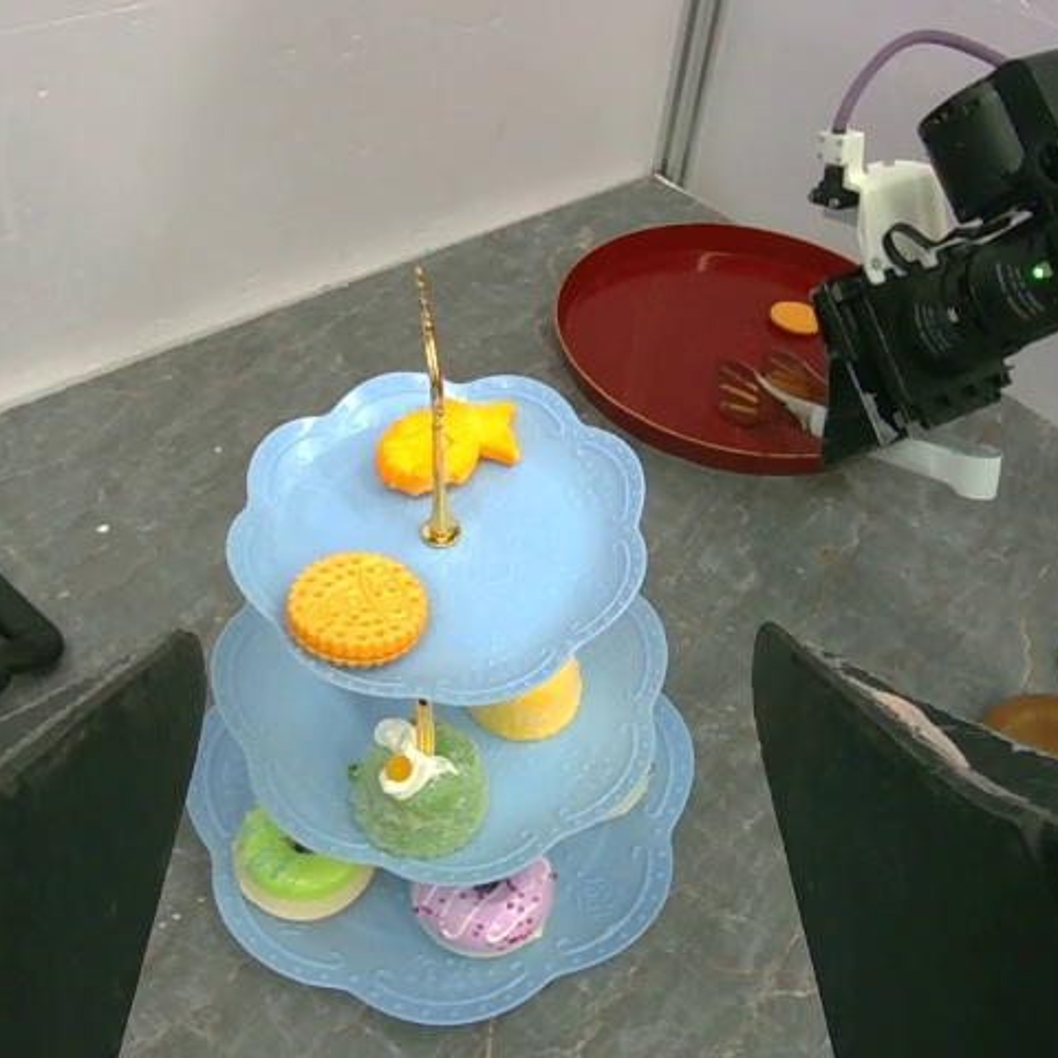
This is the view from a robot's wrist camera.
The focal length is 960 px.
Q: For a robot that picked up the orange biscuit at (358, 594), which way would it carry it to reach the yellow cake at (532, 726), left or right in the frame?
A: right
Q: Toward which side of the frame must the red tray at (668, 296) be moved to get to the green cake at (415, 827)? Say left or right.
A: left
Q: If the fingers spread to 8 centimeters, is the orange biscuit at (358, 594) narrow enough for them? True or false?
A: true
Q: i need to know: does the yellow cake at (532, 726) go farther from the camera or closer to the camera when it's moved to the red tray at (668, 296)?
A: farther
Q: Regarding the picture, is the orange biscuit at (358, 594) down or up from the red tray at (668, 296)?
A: down
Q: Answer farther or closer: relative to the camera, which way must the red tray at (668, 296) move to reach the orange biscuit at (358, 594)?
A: closer
